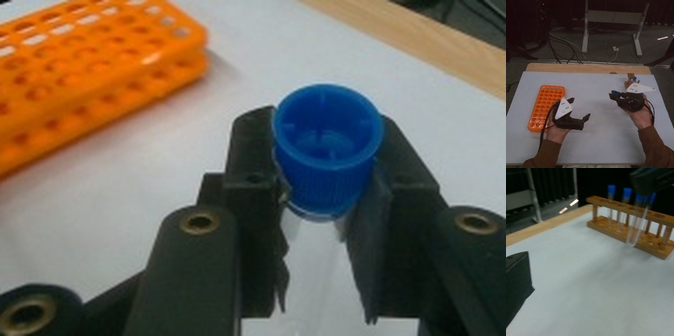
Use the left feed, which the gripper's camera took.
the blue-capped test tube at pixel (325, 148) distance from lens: 9 centimetres
